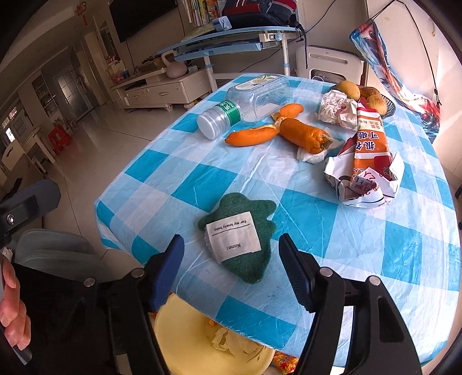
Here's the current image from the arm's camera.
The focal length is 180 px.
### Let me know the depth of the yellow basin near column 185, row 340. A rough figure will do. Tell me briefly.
Depth: 29 cm.

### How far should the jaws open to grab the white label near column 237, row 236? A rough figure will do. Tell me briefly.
My estimate is 4 cm.

